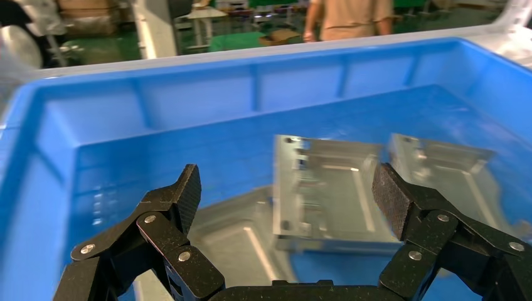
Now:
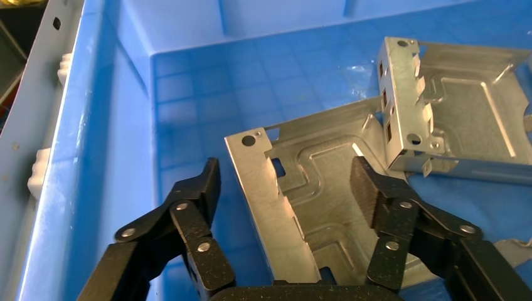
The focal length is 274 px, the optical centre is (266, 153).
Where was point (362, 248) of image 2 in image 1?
out of view
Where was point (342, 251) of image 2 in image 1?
out of view
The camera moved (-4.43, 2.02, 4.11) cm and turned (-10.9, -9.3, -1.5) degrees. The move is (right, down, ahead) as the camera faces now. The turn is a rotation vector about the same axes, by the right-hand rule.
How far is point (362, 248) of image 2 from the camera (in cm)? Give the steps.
In image 1: out of view, so can't triangulate
Depth by eye ≈ 16.4 cm
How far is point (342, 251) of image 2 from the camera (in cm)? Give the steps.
In image 1: out of view, so can't triangulate
Depth by eye ≈ 16.4 cm
